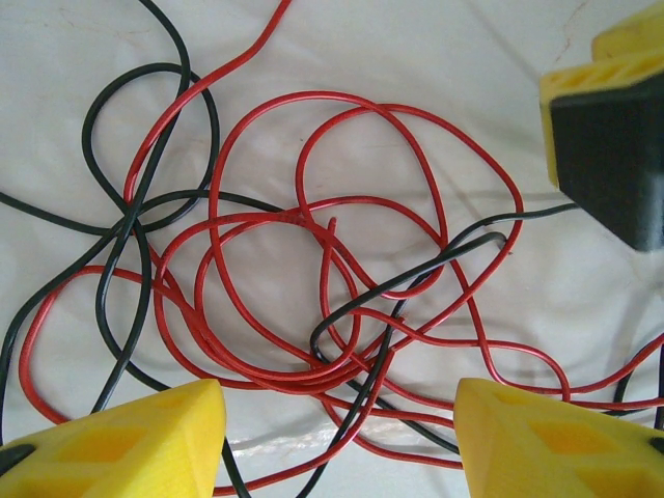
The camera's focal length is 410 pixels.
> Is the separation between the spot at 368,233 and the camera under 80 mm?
no
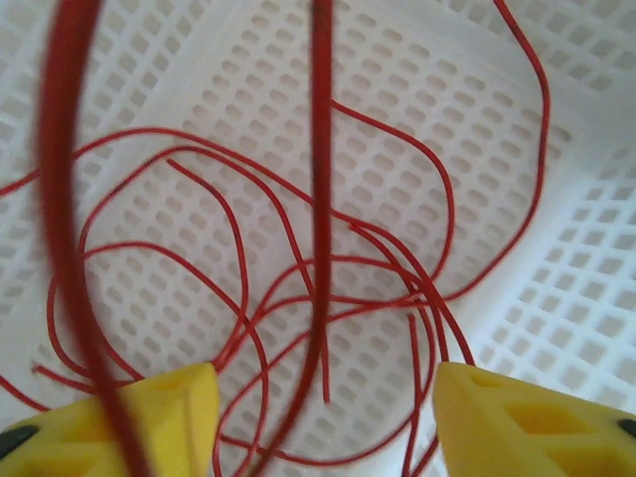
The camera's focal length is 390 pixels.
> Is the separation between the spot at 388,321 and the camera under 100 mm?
no
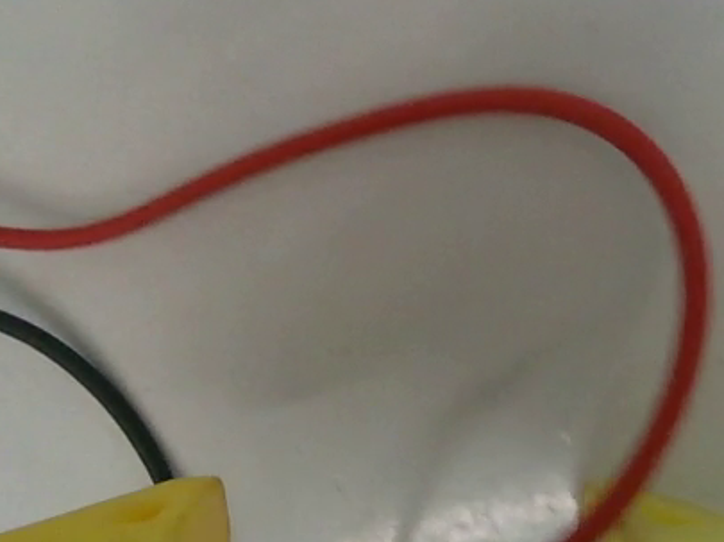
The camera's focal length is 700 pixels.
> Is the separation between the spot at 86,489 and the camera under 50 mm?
no
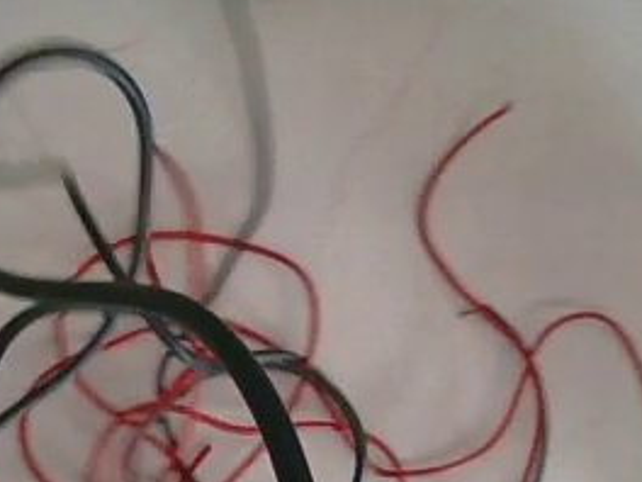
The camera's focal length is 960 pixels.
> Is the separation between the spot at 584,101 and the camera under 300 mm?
no
